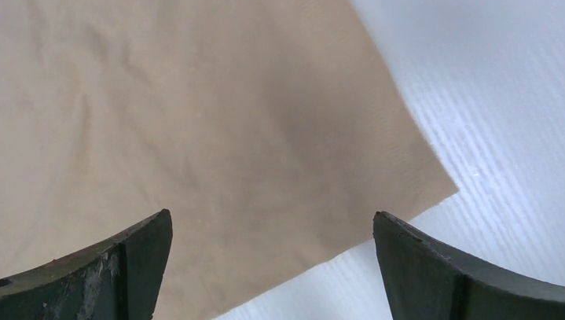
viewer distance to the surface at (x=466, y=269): 8.4 cm
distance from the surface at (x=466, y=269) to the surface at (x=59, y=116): 28.0 cm
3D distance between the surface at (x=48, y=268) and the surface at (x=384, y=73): 17.9 cm
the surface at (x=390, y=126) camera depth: 19.7 cm
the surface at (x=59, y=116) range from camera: 25.4 cm
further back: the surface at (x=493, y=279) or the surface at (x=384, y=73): The surface at (x=384, y=73)
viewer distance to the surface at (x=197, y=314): 23.9 cm
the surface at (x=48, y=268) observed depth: 8.4 cm
